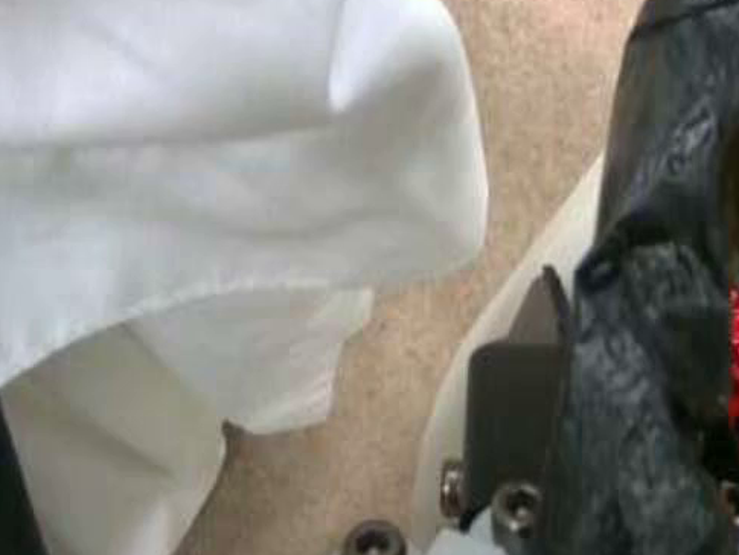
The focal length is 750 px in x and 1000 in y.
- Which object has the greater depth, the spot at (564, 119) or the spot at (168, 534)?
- the spot at (564, 119)
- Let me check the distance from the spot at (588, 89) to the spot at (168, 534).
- 17.7 inches
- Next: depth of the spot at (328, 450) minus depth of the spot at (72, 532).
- 4.6 inches
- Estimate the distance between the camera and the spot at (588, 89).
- 25.6 inches
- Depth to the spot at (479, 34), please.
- 25.6 inches
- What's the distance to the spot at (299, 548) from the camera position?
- 17.5 inches
